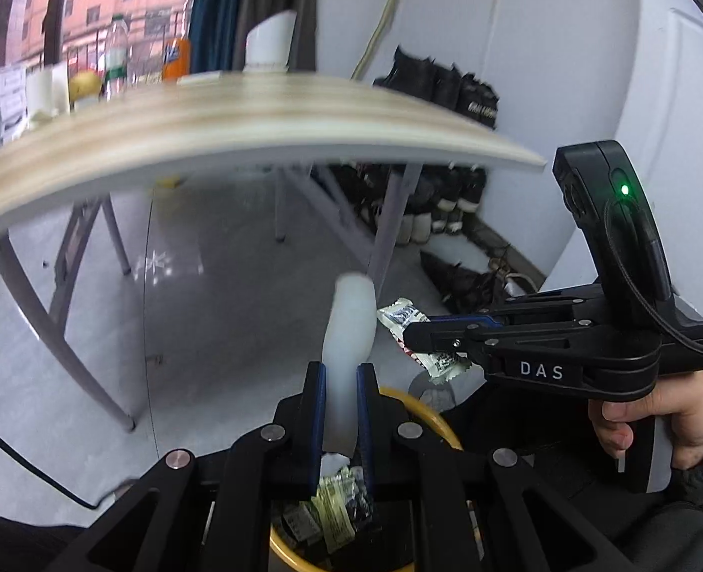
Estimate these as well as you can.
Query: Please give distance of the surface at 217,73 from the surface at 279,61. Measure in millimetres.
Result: 172 millimetres.
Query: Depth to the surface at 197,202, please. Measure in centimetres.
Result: 105 centimetres.
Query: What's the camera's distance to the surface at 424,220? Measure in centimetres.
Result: 100 centimetres.
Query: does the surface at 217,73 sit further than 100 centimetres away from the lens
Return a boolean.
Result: False
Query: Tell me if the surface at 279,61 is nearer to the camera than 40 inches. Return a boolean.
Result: True
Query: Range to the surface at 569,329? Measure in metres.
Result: 0.12 metres.
